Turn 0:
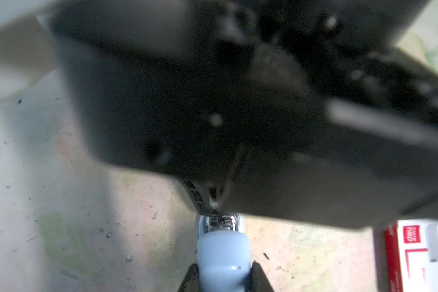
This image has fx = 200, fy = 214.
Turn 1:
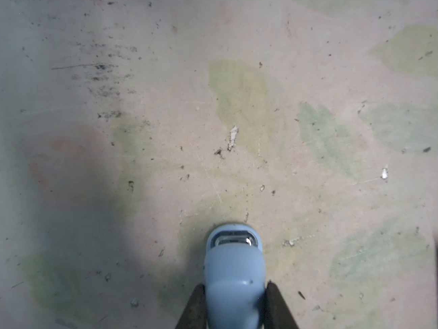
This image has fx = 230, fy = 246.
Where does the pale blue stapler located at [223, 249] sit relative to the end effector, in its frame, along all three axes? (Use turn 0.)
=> Right by 0.001 m, up by 0.015 m and back by 0.000 m.
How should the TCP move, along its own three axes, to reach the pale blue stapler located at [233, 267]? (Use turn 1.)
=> Right by 0.001 m, up by 0.014 m and forward by 0.000 m.
